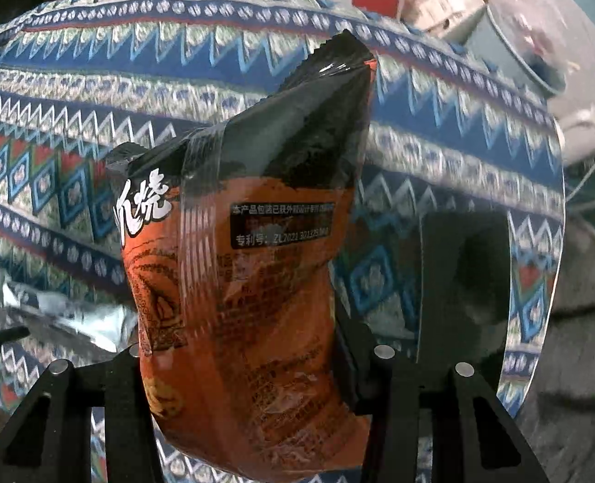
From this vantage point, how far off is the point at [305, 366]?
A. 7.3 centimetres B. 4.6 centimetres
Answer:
A
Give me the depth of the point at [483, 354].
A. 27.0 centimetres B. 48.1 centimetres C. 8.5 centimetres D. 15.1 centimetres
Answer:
D
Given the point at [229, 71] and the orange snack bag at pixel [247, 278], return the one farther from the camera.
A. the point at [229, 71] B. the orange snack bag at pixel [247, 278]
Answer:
A
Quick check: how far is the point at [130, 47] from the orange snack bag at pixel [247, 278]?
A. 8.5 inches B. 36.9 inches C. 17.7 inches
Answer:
A
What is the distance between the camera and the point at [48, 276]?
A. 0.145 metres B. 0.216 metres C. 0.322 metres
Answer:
A
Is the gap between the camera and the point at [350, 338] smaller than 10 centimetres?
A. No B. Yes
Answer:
B
